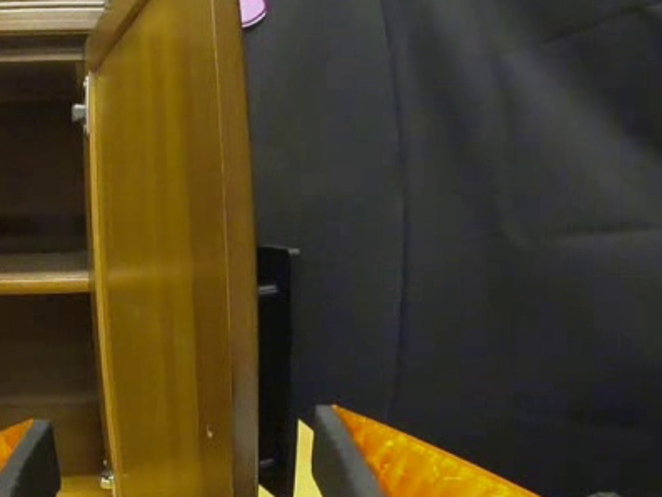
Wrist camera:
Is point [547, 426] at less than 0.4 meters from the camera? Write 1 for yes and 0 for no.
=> 0
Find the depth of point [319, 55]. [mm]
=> ~1086 millimeters.
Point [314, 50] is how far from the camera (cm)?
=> ~108.1 centimeters.
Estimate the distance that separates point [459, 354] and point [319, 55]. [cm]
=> ~76.4 centimeters.
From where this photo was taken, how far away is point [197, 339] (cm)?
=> ~21.6 centimeters.
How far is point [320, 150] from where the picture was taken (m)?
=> ~1.098 meters.
